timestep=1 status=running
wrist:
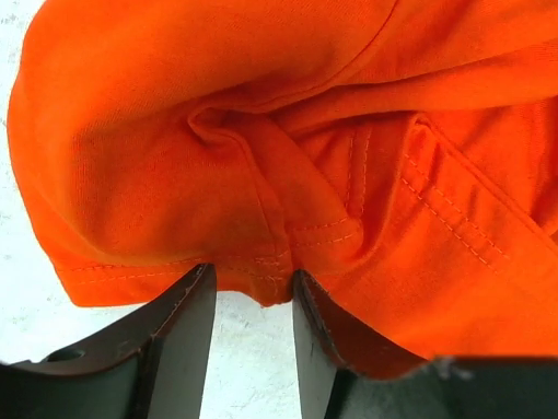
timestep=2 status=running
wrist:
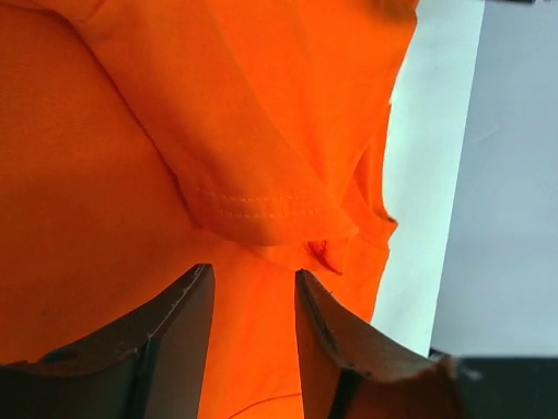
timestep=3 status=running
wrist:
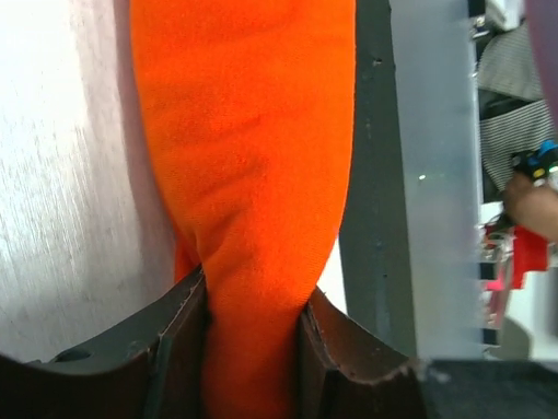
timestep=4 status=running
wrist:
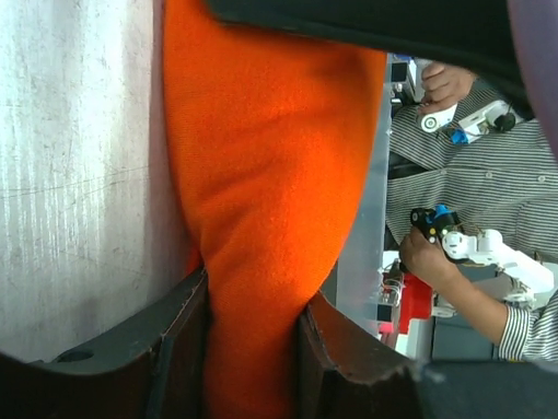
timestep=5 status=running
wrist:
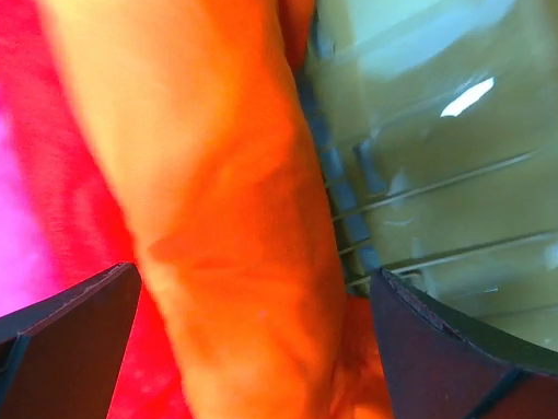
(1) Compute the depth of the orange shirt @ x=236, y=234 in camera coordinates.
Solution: 14.8 centimeters
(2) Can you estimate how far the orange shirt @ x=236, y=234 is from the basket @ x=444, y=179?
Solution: 9.2 centimeters
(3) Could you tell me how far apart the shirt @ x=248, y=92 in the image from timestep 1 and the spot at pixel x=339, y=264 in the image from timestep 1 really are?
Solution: 6.4 centimeters
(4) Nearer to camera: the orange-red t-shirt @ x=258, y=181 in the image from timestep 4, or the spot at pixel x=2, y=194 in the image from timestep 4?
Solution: the spot at pixel x=2, y=194 in the image from timestep 4
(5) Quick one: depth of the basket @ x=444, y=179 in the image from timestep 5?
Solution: 18.0 centimeters
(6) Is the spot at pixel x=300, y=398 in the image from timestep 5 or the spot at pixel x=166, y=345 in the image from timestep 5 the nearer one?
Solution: the spot at pixel x=300, y=398 in the image from timestep 5
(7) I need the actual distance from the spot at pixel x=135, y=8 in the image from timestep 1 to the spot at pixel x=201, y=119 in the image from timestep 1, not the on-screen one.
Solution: 3.4 centimeters
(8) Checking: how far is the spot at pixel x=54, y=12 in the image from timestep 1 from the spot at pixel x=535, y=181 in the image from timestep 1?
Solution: 15.4 centimeters
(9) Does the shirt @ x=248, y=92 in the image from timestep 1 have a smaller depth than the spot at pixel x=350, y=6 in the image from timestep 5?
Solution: yes
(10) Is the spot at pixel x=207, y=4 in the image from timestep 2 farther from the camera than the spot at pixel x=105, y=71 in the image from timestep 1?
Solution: yes
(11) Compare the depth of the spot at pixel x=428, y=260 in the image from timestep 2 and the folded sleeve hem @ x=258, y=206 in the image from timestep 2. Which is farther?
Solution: the spot at pixel x=428, y=260 in the image from timestep 2
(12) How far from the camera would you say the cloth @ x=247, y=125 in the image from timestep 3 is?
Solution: 11.4 centimeters
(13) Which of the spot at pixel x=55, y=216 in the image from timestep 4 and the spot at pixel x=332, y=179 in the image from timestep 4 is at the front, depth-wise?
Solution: the spot at pixel x=55, y=216 in the image from timestep 4
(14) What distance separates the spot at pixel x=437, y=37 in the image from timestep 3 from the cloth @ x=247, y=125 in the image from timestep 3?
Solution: 44.4 centimeters
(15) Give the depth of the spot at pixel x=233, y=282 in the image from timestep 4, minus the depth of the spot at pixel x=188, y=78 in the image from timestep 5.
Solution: -2.5 centimeters
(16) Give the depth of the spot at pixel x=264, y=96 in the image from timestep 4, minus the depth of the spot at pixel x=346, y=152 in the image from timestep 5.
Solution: -8.0 centimeters
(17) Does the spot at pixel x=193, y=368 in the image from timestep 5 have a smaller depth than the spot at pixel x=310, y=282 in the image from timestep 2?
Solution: no
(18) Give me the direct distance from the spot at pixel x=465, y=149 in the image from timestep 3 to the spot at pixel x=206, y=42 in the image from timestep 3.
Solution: 60.1 centimeters
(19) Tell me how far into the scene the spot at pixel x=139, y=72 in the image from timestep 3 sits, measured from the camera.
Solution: 12.7 centimeters
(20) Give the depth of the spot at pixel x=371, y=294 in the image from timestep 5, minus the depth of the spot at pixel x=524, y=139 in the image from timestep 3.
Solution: -70.0 centimeters
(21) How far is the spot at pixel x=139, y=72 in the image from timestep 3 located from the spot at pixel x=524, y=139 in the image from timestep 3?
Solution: 89.5 centimeters
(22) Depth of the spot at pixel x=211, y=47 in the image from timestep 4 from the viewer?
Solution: 11.7 centimeters
